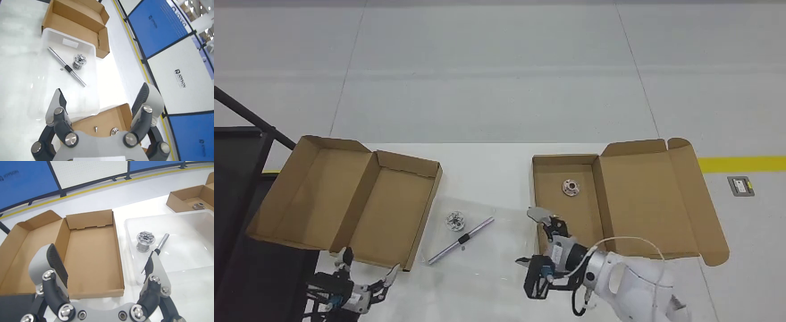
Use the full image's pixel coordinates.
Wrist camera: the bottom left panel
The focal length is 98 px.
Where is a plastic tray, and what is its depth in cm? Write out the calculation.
Position in the image: (193, 245)
Edge pixels: (173, 213), (185, 270)
Size in the image = sqrt((185 - 173)**2 + (270 - 213)**2) = 58 px
Actual size ~ 18.7 cm
Depth = focal length * actual size / size in the image = 98 * 18.7 / 58 = 31.6 cm
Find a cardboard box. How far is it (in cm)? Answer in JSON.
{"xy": [89, 219], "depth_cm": 41.8}
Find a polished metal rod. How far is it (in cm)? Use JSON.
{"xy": [162, 241], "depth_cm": 34.5}
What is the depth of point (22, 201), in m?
1.60
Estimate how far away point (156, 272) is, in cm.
9.1
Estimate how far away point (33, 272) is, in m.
0.09
